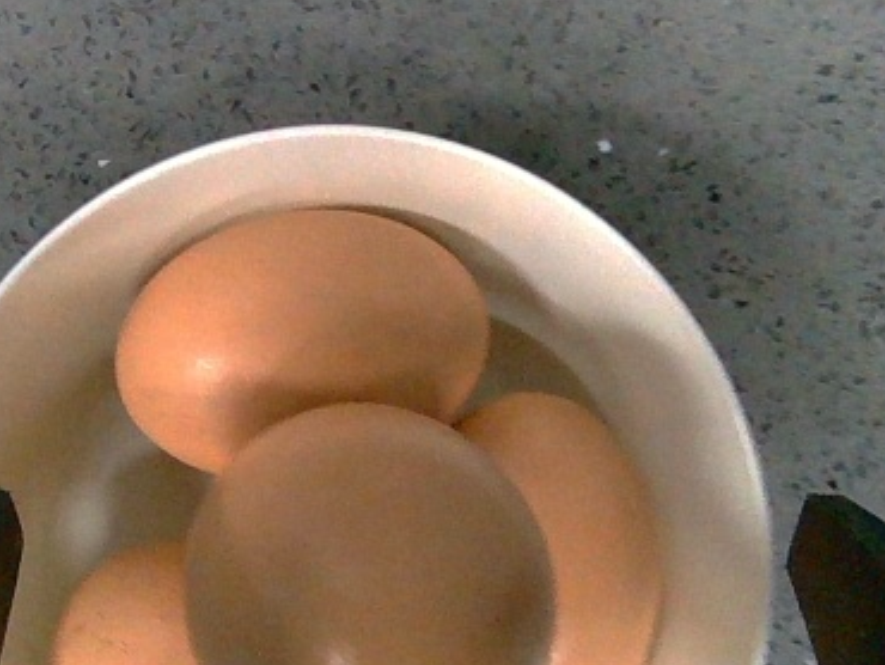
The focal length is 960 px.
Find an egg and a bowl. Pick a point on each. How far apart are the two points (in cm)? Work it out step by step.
Egg: pixel (293, 312), depth ≈ 13.3 cm
Bowl: pixel (27, 419), depth ≈ 14.0 cm
Difference in the image plane ≈ 4.2 cm
Depth difference = 14.0 − 13.3 = 0.7 cm
Distance = √(difference in the image plane² + depth difference²) = √(4.2² + 0.7²) = 4.3 cm
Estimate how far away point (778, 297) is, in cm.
18.1
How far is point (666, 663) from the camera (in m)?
0.138
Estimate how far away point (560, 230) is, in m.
0.134
